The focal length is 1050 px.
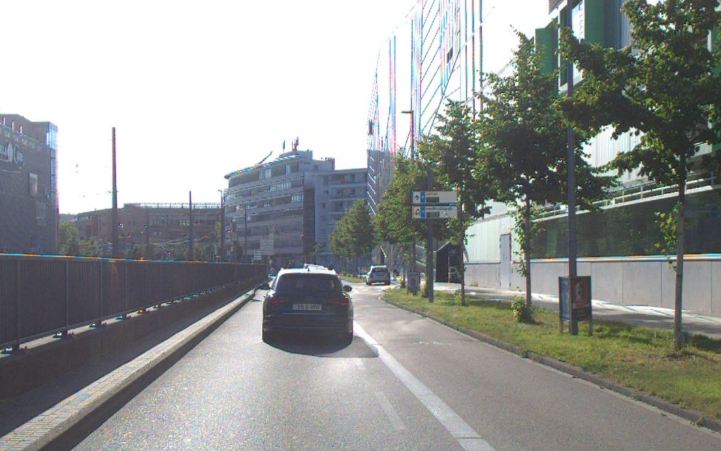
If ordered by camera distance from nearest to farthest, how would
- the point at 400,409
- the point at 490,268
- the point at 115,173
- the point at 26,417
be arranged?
the point at 26,417 < the point at 400,409 < the point at 490,268 < the point at 115,173

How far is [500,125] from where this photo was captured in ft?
86.5

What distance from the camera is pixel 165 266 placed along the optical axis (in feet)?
79.9

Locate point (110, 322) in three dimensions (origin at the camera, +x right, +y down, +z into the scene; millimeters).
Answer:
(-4219, 1564, 17624)

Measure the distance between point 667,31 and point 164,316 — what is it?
11.7m

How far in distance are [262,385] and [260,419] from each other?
9.56ft

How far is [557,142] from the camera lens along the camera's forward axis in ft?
86.2

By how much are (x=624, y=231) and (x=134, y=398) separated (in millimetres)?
38961

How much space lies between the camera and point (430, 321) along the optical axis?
30.0 metres

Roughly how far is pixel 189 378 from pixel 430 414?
4.52m

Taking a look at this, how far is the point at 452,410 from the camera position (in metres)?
11.3

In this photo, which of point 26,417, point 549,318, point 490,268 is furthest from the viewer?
point 490,268

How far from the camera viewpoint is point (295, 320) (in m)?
20.0

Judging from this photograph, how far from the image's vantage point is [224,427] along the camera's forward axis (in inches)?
392

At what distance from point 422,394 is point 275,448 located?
4268 millimetres

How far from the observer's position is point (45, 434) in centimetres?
848

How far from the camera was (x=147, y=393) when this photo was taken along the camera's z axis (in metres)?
12.5

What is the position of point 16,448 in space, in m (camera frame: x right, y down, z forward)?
(-2.63, 1.61, 7.89)

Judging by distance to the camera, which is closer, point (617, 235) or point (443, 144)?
point (443, 144)

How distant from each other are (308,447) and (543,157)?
61.9ft

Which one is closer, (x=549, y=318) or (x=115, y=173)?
(x=549, y=318)

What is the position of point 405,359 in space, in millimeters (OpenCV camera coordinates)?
(755, 2154, 17854)

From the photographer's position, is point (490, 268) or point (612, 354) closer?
point (612, 354)
